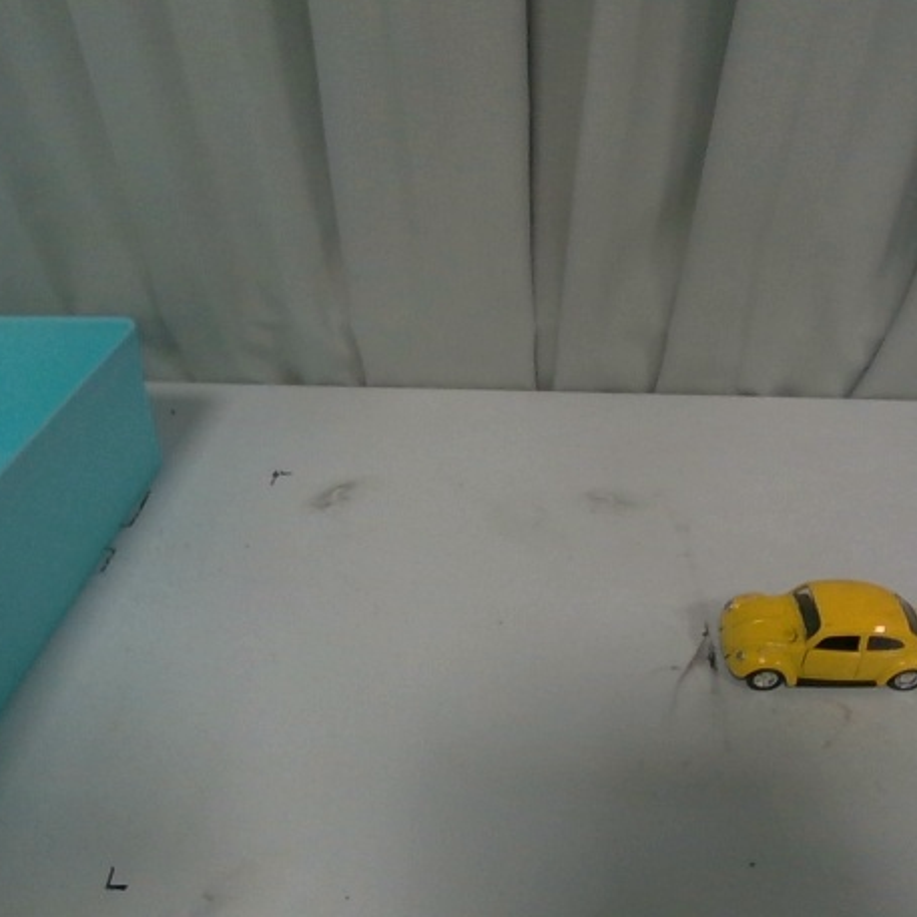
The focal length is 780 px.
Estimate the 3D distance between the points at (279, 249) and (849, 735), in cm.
43.2
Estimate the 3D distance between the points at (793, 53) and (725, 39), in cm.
3.7
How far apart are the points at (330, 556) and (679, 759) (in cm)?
22.8
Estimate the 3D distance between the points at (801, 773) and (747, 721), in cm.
3.2
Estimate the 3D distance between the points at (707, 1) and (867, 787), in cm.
40.1
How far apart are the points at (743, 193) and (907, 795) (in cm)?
33.0
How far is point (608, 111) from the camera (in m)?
0.440
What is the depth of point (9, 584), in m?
0.410
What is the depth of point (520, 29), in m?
0.432
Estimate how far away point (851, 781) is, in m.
0.349
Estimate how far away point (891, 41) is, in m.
0.414
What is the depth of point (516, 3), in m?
0.423
